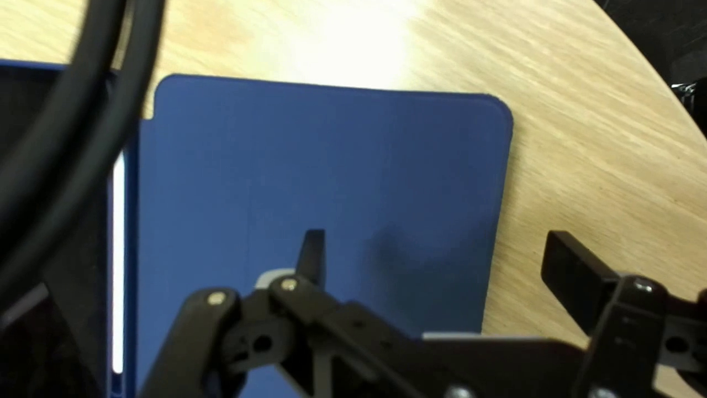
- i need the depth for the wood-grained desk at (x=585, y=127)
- 0.179 metres.
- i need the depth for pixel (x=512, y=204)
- 0.191 metres.
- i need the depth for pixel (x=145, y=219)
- 0.228 metres.
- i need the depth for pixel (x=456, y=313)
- 0.199 metres.
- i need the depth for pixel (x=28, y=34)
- 0.246 metres.
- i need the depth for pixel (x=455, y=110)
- 0.183 metres.
